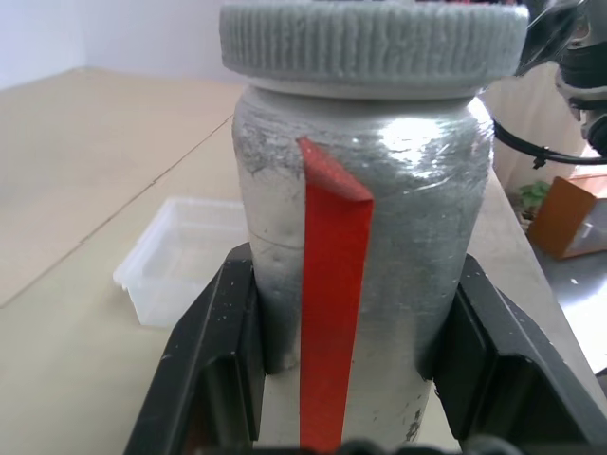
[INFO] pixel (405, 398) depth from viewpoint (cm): 8
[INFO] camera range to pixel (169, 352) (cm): 6
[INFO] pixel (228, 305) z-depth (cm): 7
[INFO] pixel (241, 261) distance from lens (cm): 8
